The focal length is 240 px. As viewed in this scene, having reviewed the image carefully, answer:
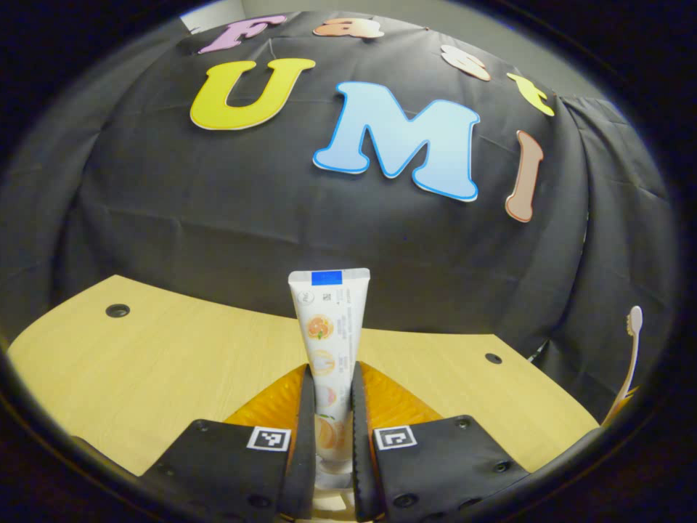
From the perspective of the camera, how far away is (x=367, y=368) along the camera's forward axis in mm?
130

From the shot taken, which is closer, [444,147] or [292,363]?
[292,363]

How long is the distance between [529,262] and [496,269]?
14.3 cm

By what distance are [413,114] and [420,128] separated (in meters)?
0.046

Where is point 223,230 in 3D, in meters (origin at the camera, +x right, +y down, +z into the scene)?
(-0.270, -0.078, 0.449)

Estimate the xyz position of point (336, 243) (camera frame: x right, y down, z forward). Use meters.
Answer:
(-0.026, -0.044, 0.507)

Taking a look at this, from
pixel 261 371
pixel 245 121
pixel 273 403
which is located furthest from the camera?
pixel 245 121

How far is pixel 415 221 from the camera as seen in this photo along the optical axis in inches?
21.13

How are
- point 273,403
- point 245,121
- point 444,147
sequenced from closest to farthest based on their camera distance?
point 273,403 < point 245,121 < point 444,147

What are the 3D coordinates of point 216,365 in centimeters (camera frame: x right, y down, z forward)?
(-20.5, 18.5, 28.9)

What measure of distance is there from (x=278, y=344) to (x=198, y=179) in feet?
1.435

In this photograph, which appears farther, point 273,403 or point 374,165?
point 374,165

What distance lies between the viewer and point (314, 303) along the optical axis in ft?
0.319

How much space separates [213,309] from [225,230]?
0.666ft

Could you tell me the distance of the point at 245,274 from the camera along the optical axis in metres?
0.483

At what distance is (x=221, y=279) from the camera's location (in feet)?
1.558

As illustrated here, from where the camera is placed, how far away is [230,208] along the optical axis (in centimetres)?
43.9

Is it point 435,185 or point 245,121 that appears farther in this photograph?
point 435,185

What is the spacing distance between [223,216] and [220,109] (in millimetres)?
300

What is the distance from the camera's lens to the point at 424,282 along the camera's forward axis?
590 millimetres

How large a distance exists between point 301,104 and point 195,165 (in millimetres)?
282

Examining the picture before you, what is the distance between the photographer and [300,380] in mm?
113

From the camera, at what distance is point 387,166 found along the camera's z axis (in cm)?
47.7
